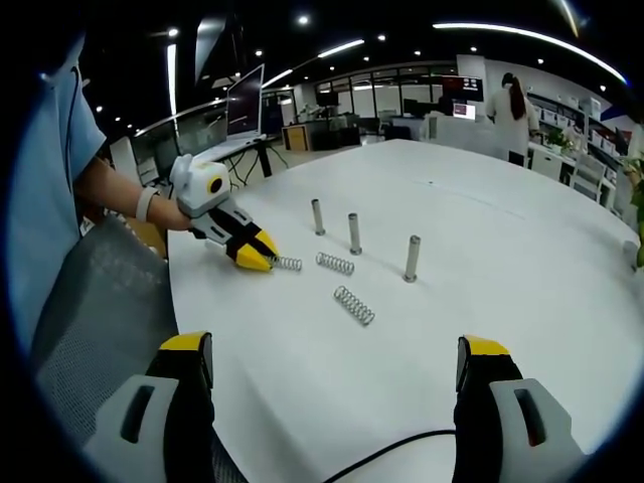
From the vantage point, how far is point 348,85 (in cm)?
477.9

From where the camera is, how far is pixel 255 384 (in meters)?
0.157

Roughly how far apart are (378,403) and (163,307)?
32.6 cm

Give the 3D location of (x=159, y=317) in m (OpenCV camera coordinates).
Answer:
(-0.254, 0.106, 0.228)

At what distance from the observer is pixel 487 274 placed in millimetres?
221

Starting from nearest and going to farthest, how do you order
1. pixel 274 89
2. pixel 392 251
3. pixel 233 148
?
pixel 392 251, pixel 233 148, pixel 274 89

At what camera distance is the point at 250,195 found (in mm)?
571

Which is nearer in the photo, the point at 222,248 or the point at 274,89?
the point at 222,248

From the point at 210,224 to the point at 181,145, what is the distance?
20.336 feet

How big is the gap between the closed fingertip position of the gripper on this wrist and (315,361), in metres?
0.068

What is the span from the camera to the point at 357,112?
5.140 m

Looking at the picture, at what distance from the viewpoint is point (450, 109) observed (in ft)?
7.579

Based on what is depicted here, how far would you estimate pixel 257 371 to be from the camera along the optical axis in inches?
6.63

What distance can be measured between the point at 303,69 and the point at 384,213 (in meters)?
6.582

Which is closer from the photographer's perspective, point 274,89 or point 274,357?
point 274,357

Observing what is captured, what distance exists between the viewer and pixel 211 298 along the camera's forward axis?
25.5 cm

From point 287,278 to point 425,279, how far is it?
17.3cm

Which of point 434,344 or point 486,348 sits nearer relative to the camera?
point 486,348

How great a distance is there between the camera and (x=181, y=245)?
39.7 centimetres

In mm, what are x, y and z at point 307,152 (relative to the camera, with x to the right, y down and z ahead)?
(-532, -2145, 4555)

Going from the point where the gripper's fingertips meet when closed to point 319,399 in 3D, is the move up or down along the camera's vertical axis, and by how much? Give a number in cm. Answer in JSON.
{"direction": "down", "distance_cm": 6.6}

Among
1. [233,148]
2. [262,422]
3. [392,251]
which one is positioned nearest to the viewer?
[262,422]

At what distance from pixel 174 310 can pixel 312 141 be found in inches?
195.61

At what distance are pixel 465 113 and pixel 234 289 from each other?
11.384ft

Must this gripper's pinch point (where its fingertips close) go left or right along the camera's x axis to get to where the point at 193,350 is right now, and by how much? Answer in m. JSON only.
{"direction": "left", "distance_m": 0.065}

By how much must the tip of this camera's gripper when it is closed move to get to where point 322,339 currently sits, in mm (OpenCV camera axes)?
(-12, 29, 68)

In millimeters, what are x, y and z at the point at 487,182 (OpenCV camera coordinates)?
(447, -181, 469)
